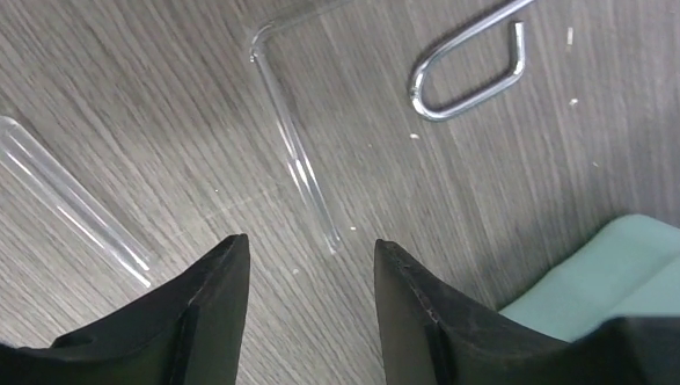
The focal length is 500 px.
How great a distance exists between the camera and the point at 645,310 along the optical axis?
20.7 cm

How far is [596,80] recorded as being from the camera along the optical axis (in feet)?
0.699

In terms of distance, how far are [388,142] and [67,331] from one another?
0.146 meters

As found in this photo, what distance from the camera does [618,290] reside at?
0.724ft

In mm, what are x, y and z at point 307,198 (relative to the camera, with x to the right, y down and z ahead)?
(-13, 3, 197)

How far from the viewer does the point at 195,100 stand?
168 mm

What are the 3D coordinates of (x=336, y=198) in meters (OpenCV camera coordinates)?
(-0.002, 0.003, 0.201)

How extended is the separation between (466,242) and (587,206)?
6.4cm

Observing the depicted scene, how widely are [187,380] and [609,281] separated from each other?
0.678 ft

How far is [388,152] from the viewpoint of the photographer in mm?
199

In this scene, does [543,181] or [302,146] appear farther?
[543,181]

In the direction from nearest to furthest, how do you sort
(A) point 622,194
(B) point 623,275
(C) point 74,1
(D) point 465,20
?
(C) point 74,1 → (D) point 465,20 → (B) point 623,275 → (A) point 622,194

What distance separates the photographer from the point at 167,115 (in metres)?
0.167

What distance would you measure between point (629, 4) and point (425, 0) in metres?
0.089

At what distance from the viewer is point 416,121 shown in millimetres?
196

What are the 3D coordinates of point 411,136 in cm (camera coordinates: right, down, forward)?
(2.8, -2.2, 19.9)

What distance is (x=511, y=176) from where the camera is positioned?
22.2cm

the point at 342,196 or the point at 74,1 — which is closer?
the point at 74,1

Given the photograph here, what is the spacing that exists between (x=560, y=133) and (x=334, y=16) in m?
0.114

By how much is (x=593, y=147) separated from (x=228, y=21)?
6.64 inches

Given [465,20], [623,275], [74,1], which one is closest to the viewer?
[74,1]

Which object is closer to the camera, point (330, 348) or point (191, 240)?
point (191, 240)

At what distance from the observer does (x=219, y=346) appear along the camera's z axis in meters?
0.104
